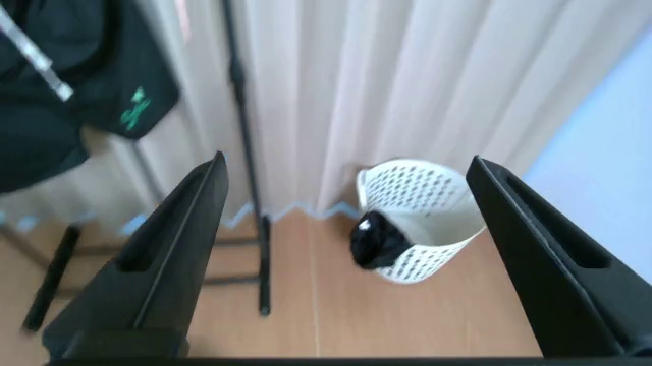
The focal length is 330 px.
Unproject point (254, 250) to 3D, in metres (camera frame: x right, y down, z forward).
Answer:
(-0.283, 0.276, 1.320)

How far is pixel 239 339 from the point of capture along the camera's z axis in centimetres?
110.4

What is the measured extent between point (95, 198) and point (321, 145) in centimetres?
85.7

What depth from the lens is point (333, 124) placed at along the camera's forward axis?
1.008 m

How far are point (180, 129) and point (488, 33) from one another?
0.927 m

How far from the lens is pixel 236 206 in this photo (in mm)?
1373

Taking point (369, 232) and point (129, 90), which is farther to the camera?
point (369, 232)

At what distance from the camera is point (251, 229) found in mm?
1386

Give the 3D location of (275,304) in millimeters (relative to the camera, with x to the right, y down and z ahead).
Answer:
(-178, 445, 1188)

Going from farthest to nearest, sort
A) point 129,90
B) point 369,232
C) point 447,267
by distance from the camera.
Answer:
1. point 447,267
2. point 369,232
3. point 129,90

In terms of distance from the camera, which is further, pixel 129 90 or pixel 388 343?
pixel 388 343

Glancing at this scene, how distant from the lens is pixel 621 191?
3.058 ft

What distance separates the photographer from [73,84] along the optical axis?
2.171ft

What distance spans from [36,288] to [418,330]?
4.555ft

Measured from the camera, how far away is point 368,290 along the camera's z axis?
4.100 ft

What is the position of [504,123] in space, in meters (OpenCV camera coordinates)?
(0.597, -0.194, 1.085)

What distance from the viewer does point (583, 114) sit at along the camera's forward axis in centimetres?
104.1

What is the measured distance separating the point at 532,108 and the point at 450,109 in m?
0.265

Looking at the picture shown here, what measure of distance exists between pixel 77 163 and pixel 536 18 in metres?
1.147

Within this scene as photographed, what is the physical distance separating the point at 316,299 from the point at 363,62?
2.735ft

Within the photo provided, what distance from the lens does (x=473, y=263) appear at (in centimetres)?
136.1

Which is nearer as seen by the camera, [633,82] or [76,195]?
[633,82]

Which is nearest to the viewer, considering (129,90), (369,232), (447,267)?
(129,90)
